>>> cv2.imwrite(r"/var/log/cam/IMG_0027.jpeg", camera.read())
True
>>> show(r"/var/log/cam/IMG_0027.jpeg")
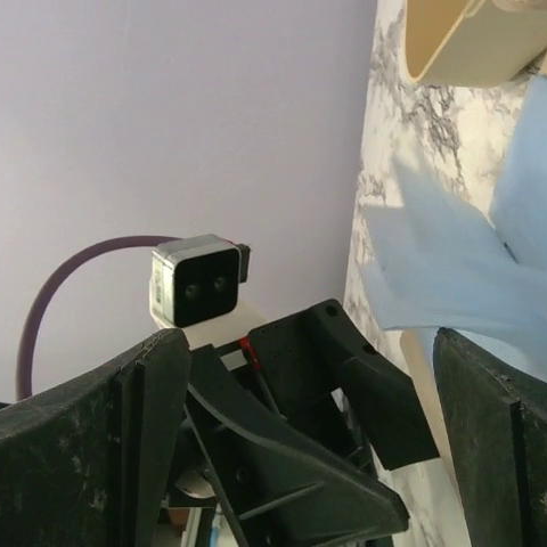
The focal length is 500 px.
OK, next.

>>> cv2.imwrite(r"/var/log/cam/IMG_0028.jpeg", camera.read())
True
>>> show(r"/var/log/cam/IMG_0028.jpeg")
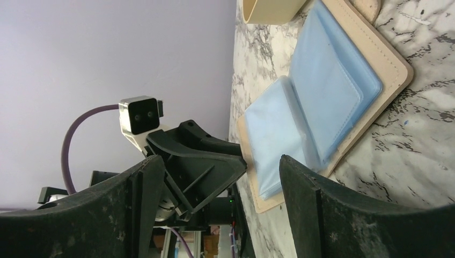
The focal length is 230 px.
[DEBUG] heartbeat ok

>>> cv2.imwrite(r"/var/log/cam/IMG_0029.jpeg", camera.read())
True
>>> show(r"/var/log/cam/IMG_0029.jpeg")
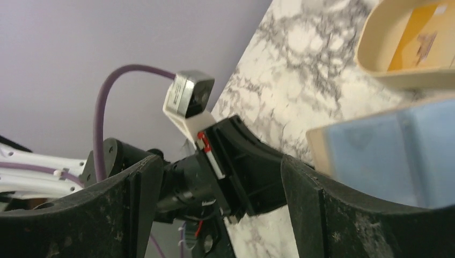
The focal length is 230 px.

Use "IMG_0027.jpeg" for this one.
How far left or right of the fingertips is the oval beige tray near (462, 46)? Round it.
right: 6 cm

